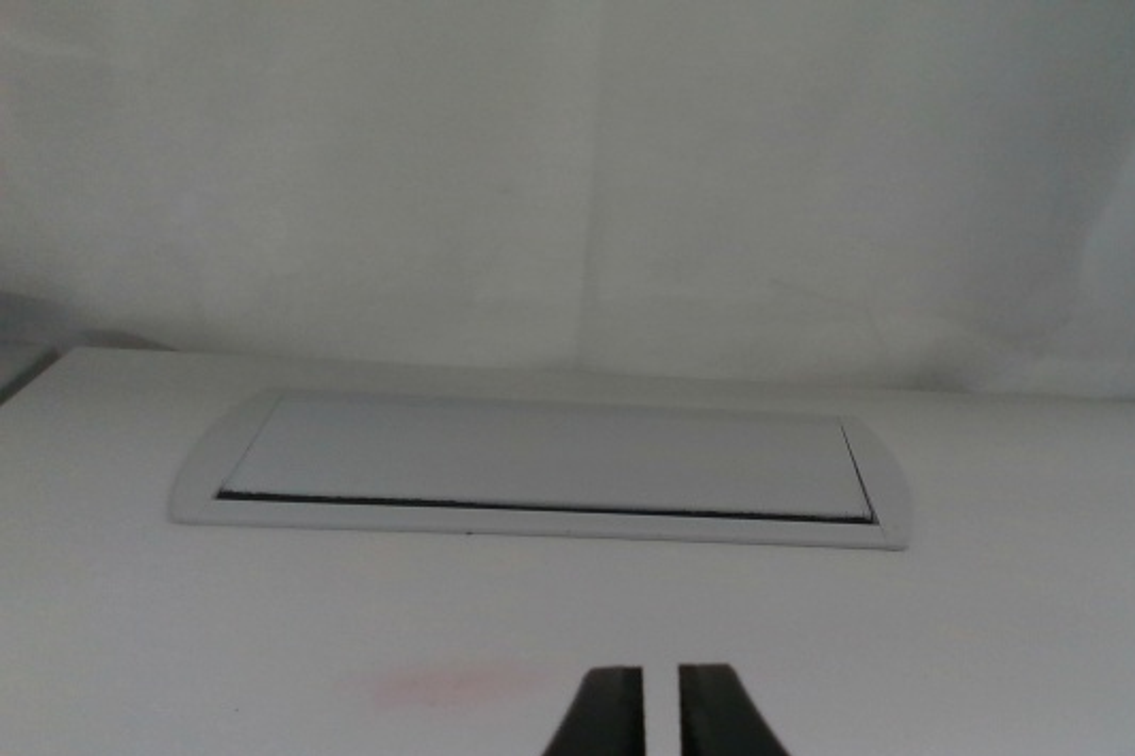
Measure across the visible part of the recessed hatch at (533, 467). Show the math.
Real size ≈ 34.5 cm
Opposite edges: (191, 455), (902, 480)
Size in pixels = √((902 - 191)² + (480 - 455)²) = 711 px
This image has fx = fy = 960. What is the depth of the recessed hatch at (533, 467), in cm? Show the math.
Depth = focal length · real size / size in pixels = 960 · 34.5 / 711 = 46.6 cm
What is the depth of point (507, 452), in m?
0.480
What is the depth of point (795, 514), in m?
0.456
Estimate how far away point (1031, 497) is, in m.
0.495
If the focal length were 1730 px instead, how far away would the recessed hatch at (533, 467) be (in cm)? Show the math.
Depth = focal length · real size / size in pixels = 1730 · 34.5 / 711 = 83.9 cm
